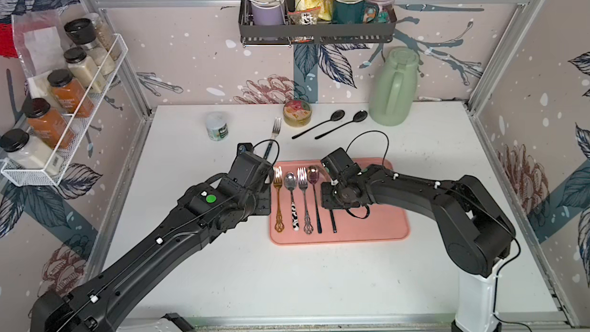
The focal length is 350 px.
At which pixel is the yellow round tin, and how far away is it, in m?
(297, 113), 1.170 m
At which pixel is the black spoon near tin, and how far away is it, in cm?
(339, 114), 120.3 cm
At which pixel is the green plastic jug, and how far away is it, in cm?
(392, 95), 102.2 cm
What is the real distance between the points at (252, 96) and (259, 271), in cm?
62.0
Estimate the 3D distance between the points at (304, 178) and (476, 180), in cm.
54.4
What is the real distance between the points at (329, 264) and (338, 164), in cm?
28.0
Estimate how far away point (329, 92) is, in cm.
124.8
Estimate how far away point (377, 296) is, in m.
0.83
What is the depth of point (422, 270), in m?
0.87
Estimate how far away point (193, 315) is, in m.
0.80
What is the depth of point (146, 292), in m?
0.46
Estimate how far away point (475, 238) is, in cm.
51.4
